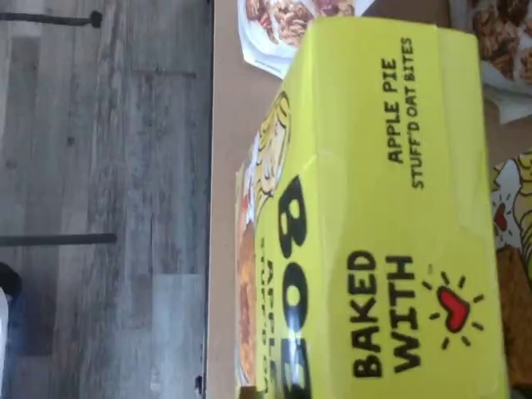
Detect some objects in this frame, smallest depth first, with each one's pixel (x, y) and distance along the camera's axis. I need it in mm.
- yellow brown snack package: [366, 264]; 119 mm
- yellow brown snack package: [511, 180]; 222 mm
- white granola bag: [271, 32]; 254 mm
- white granola bag: [502, 29]; 266 mm
- black metal chair leg: [87, 238]; 964 mm
- black metal chair leg: [95, 19]; 1067 mm

